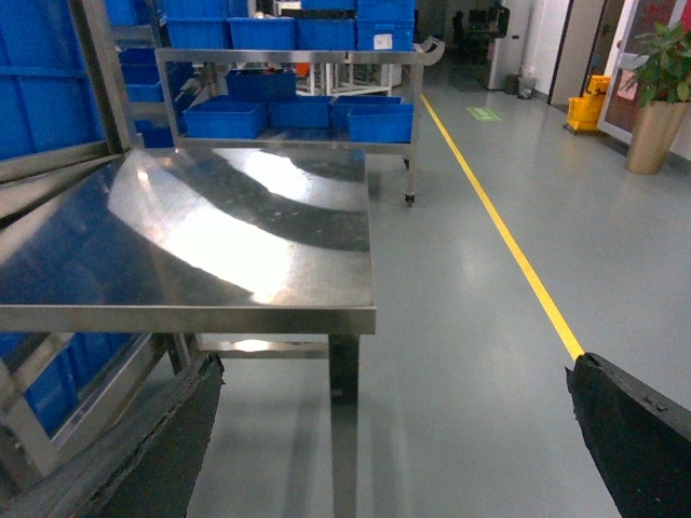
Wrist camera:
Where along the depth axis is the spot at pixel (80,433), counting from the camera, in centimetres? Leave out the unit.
90.3
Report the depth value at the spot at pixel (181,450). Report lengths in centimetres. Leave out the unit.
8.1
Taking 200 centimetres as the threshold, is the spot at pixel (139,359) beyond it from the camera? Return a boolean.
False
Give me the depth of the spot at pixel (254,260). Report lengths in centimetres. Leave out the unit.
56.7
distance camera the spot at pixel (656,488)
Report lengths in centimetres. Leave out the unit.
7.6
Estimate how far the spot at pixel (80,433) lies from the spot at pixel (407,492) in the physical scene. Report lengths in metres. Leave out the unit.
0.770
